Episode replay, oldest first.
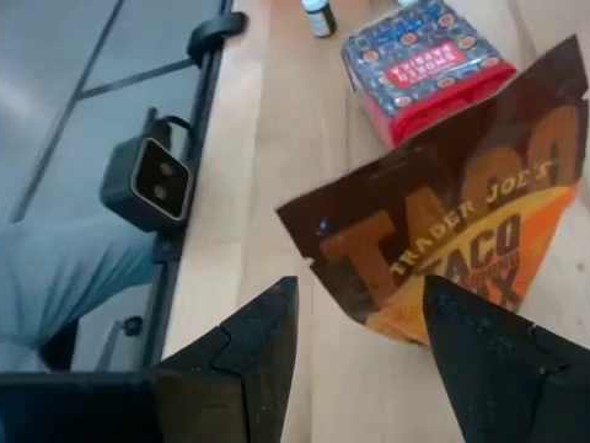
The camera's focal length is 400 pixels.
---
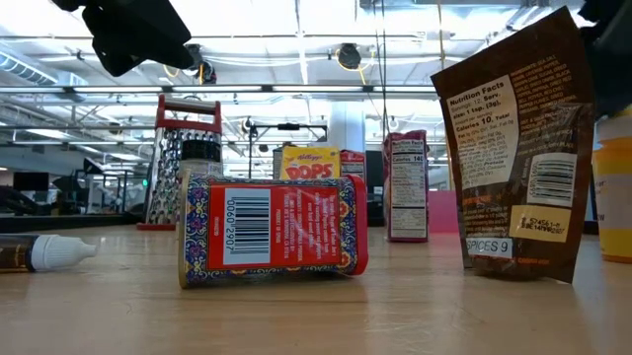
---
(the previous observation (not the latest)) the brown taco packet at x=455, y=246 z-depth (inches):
4
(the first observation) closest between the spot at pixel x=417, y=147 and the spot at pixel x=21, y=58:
spot at pixel x=417, y=147
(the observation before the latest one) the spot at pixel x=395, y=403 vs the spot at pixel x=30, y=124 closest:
spot at pixel x=395, y=403
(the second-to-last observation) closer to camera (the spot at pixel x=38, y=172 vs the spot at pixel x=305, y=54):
spot at pixel x=305, y=54
